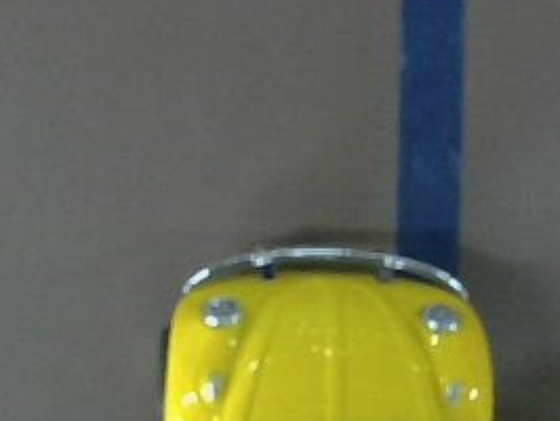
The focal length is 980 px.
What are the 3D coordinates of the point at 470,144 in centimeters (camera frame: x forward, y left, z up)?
(15.7, -3.0, 1.0)

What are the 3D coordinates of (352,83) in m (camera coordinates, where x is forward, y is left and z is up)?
(0.155, -0.011, 0.020)

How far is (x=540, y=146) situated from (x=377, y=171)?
0.085ft

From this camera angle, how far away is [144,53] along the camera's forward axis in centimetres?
15.2

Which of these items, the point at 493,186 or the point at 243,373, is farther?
the point at 493,186

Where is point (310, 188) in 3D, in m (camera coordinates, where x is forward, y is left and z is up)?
(0.156, -0.005, 0.003)

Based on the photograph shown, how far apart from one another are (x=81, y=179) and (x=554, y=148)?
0.246 feet

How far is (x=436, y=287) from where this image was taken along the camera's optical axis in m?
0.14

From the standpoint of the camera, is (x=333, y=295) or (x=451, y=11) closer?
(x=333, y=295)

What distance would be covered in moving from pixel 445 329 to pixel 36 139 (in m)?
0.07

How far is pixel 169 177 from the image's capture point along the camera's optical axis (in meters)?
0.15

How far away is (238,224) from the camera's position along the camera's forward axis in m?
0.16

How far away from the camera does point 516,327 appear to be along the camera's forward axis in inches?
6.29

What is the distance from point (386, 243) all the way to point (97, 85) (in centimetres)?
5.2

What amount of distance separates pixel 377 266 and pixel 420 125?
0.92 inches

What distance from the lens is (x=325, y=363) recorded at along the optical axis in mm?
129

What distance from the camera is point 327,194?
15.6cm

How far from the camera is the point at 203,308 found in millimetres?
134

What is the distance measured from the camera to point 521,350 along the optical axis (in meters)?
0.16

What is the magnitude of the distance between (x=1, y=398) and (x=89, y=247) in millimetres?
29

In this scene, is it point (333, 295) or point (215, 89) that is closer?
point (333, 295)
